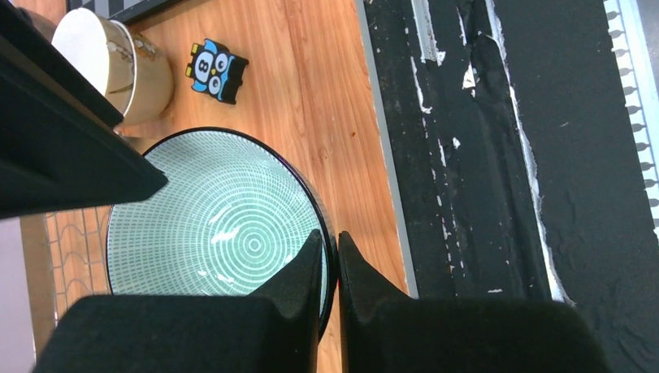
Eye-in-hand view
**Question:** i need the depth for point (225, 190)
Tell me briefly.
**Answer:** Approximately 172 mm.

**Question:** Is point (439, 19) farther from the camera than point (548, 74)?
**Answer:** yes

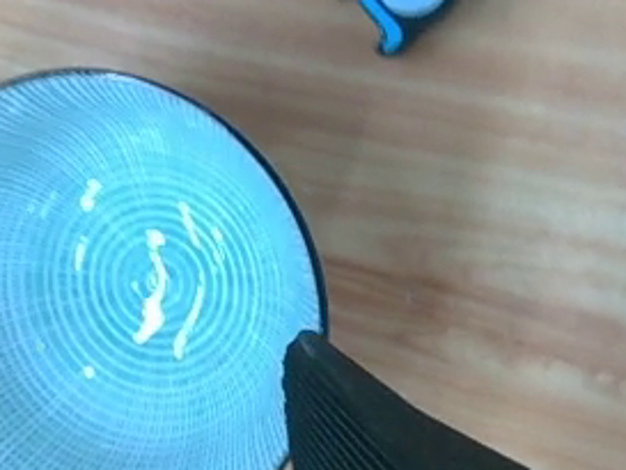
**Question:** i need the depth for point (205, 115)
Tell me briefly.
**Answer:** Approximately 210 mm.

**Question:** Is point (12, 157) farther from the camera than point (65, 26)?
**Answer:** no

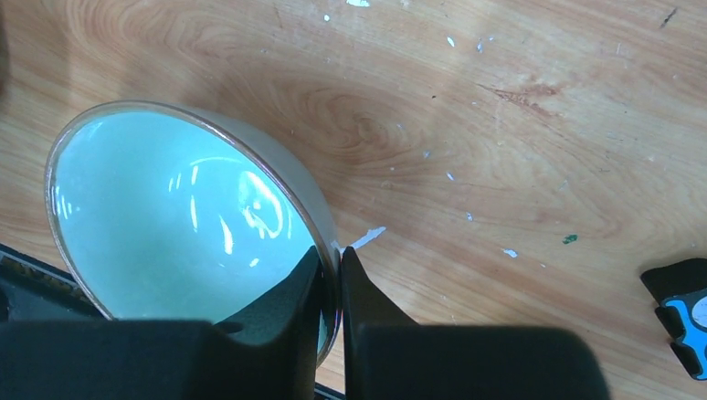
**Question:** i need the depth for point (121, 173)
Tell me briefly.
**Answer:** Approximately 152 mm.

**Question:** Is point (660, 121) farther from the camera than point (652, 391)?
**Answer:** no

